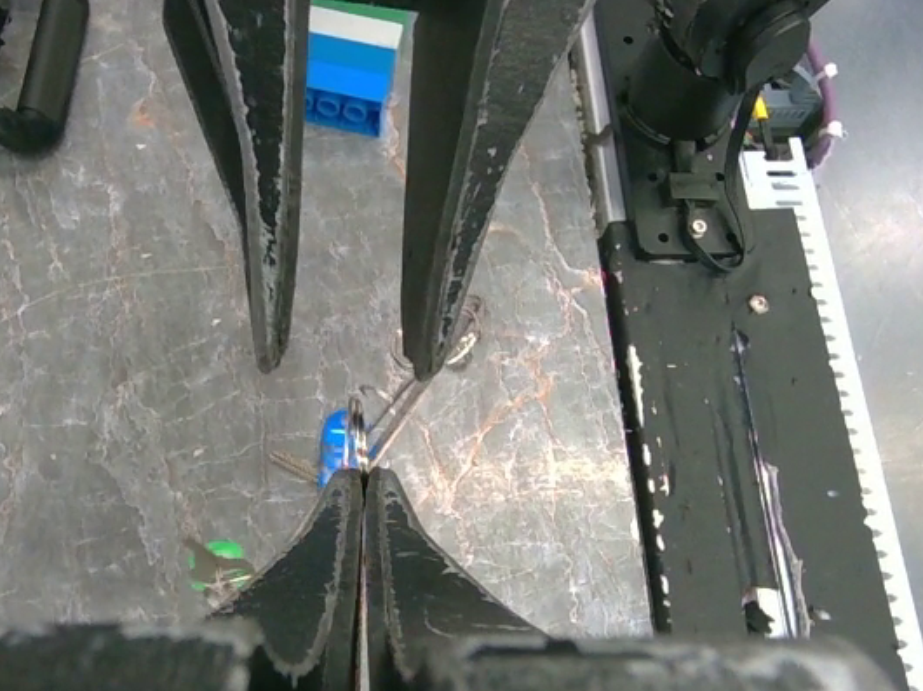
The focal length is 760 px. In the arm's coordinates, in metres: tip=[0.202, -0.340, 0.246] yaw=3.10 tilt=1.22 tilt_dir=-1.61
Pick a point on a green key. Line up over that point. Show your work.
Green key: at (222, 561)
Where the gripper would land: (371, 586)
Offset right in the image ~ -0.074 m
Offset up in the image ~ 0.012 m
Image right, in the arm's axes = (cos(yaw), sin(yaw)) = (cos(3.10), sin(3.10)) = (-0.999, 0.042)
Image up, in the arm's axes = (-sin(yaw), cos(yaw)) = (-0.042, -0.999)
Move = offset right * image right + offset up * image up = -0.074 * (-0.999, 0.042) + 0.012 * (-0.042, -0.999) = (0.073, -0.015) m
Target = tip + move = (0.202, -0.340) + (0.073, -0.015) = (0.275, -0.355) m
Distance to move = sqrt(0.073**2 + (-0.015)**2) = 0.075 m
Already lined up (within 0.02 m)? 0.075 >= 0.02, so no
